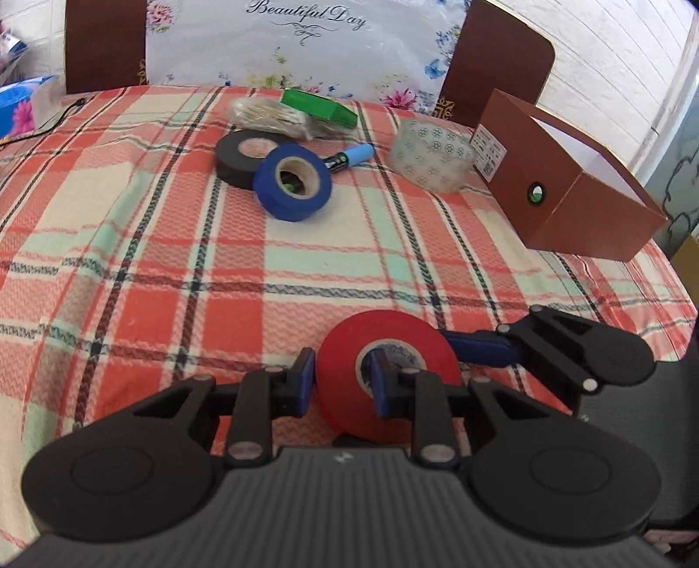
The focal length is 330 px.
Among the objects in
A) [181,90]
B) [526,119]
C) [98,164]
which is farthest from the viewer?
[181,90]

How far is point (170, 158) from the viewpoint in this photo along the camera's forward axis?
252mm

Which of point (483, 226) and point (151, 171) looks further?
point (483, 226)

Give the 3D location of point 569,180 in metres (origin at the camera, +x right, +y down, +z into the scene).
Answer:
(0.211, -0.093, 0.235)

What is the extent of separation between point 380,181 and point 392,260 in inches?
4.07

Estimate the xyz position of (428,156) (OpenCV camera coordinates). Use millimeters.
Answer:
(84, -119, 287)

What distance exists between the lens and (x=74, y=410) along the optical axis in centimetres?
10.9

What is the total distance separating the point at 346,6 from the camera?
34.3 centimetres

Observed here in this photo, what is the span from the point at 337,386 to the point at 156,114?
0.360 m

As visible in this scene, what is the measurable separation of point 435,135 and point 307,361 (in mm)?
319

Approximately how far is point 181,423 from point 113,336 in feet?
0.367

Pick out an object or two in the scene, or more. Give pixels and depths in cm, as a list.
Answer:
- marker (352, 156): 29.0 cm
- plaid cloth (175, 244): 19.4 cm
- red tape (340, 364): 14.4 cm
- box (564, 183): 24.1 cm

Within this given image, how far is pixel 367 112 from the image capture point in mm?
412

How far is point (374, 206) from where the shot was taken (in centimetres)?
26.4

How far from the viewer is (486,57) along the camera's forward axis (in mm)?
414

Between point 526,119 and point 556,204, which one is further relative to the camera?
point 526,119

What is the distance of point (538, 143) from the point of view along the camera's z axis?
0.875 feet

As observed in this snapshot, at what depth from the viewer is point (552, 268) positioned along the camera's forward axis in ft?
0.941
